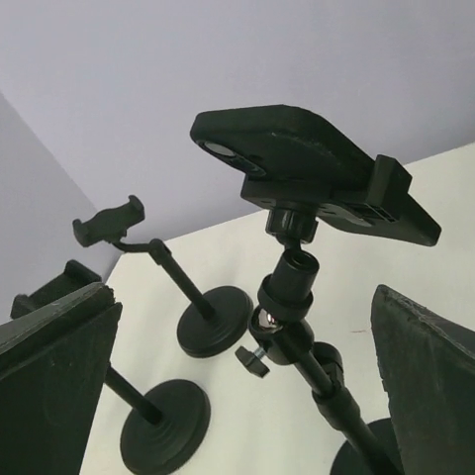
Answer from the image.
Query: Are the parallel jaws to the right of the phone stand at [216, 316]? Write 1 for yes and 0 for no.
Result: 1
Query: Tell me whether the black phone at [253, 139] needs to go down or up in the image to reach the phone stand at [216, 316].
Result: Down.
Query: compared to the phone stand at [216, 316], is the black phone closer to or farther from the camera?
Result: Closer.
